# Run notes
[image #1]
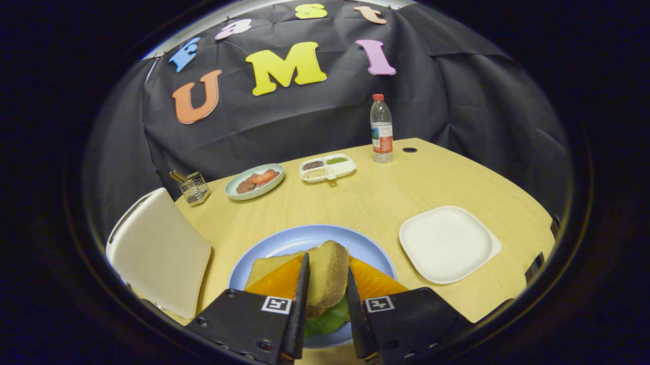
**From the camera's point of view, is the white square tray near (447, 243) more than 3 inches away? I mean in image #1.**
Yes

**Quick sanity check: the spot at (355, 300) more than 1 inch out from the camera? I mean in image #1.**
Yes

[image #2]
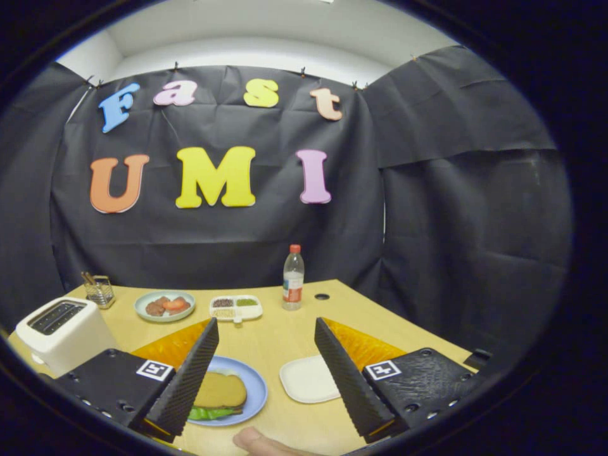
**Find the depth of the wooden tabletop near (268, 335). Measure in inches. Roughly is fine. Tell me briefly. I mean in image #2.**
That's 17 inches.

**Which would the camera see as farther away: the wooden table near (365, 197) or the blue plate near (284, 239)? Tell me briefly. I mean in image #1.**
Probably the wooden table.

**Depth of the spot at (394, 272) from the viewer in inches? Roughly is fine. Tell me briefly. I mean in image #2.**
That's 40 inches.

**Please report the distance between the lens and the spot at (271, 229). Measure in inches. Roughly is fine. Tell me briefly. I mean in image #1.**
Around 11 inches.

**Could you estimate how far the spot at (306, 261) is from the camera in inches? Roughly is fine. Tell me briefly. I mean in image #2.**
That's 40 inches.

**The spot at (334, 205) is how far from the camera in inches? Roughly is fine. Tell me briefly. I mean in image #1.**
Its depth is about 13 inches.

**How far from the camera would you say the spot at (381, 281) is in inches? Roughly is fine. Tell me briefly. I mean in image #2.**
Estimated at 43 inches.

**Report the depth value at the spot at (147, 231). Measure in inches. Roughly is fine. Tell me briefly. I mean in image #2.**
27 inches, roughly.

